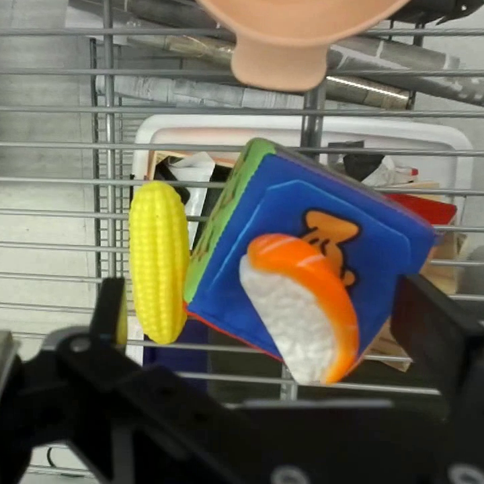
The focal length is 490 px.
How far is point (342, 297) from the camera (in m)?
0.168
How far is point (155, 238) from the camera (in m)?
0.251
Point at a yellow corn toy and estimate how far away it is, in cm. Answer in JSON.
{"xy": [156, 217], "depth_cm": 24.9}
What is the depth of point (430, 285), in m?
0.147
